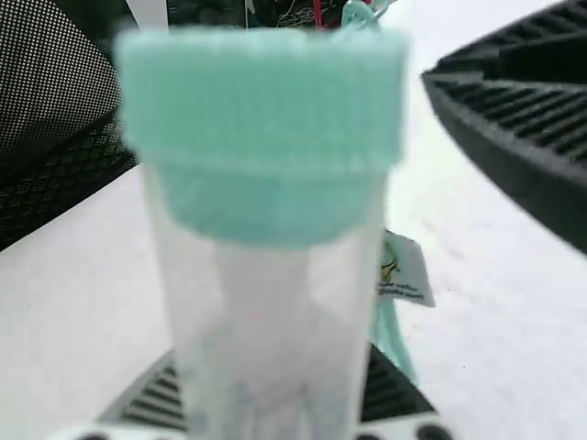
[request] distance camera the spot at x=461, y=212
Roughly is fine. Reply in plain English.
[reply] Measured from the camera, the spot at x=461, y=212 is 11 in away.
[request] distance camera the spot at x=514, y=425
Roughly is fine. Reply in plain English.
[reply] Measured from the camera, the spot at x=514, y=425 is 8 in away.
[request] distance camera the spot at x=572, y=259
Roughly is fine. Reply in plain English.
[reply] Measured from the camera, the spot at x=572, y=259 is 9 in away.
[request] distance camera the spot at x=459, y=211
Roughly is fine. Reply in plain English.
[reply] Measured from the camera, the spot at x=459, y=211 is 11 in away.
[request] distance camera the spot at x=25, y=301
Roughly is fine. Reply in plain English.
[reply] Measured from the camera, the spot at x=25, y=301 is 12 in away.
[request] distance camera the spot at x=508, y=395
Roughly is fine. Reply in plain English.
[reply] Measured from the camera, the spot at x=508, y=395 is 8 in away.
